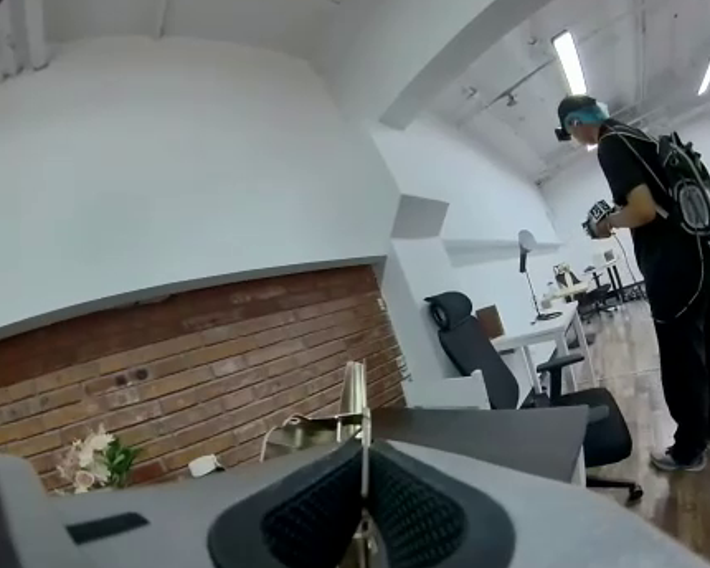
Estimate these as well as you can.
estimated depth of the surface at (443, 387)	0.806 m
closest to lens, the surface at (407, 527) or the surface at (512, 433)	the surface at (407, 527)
more distant of the surface at (152, 302) / the surface at (387, 317)	the surface at (387, 317)
Euclidean distance the surface at (443, 387) to the surface at (152, 302)	1.060 m
